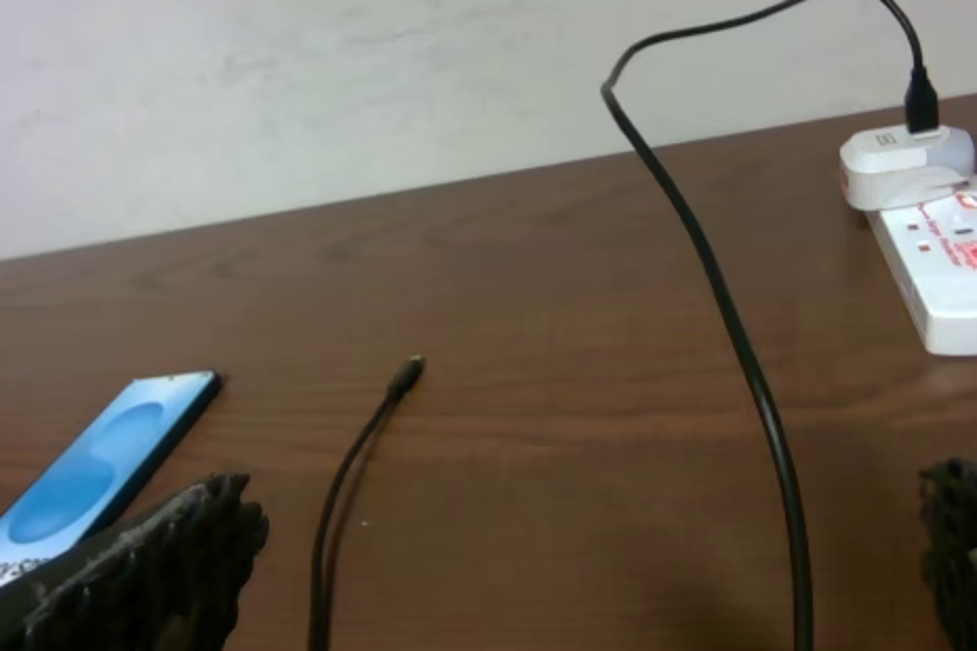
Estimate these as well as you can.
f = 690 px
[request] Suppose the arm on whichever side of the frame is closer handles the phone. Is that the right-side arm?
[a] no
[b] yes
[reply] [a]
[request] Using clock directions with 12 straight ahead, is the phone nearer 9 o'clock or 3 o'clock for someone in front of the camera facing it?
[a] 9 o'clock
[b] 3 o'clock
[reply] [b]
